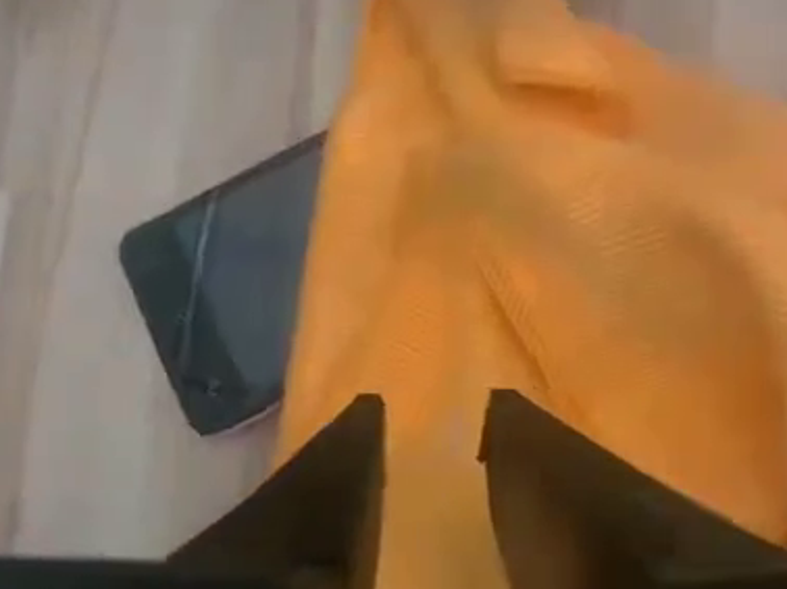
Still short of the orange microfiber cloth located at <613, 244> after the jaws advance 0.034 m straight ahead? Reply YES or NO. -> YES
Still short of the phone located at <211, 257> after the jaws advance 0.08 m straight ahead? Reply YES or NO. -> YES
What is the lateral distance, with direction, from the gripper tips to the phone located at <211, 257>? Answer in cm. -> Roughly 6.2 cm left for the phone located at <211, 257>.
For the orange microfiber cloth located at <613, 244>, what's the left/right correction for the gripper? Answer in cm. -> That's 5.5 cm right.
